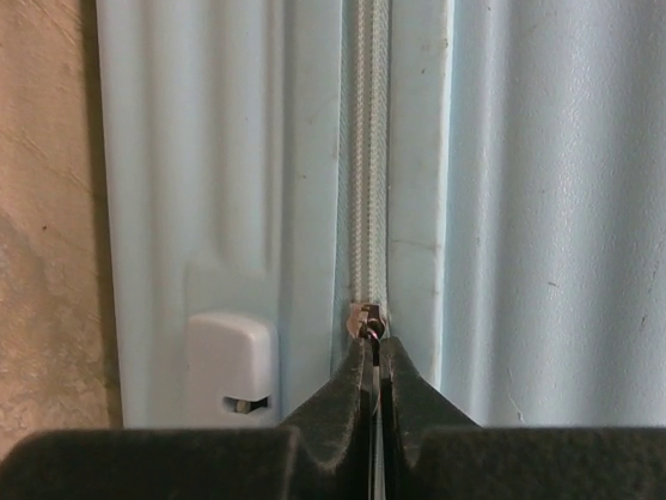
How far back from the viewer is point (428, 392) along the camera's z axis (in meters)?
0.095

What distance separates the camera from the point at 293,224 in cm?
15.0

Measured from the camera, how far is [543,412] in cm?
13.2

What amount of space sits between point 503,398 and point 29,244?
0.584ft

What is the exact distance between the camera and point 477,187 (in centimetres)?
12.8

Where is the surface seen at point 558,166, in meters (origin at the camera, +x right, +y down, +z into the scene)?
(0.054, -0.020, 0.120)

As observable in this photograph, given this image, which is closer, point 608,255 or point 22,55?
point 608,255

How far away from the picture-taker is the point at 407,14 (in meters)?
0.126

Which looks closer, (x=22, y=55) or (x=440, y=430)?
(x=440, y=430)

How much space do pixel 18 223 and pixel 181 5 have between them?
3.94 inches

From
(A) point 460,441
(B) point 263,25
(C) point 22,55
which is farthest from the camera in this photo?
(C) point 22,55

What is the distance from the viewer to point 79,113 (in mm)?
217

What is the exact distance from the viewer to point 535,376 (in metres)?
0.131

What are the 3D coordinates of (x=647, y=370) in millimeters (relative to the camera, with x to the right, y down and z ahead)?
(77, 29, 119)

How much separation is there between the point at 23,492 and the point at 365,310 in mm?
113

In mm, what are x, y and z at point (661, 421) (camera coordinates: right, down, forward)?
(81, 43, 119)

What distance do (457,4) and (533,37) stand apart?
20 mm

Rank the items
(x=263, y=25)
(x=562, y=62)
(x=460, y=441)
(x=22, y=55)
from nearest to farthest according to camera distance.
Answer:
(x=460, y=441)
(x=562, y=62)
(x=263, y=25)
(x=22, y=55)

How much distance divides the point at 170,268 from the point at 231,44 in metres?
0.076

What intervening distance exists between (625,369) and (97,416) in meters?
0.210

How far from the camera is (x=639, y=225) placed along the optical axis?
4.50 inches

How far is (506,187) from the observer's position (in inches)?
4.94

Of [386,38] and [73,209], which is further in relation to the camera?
[73,209]
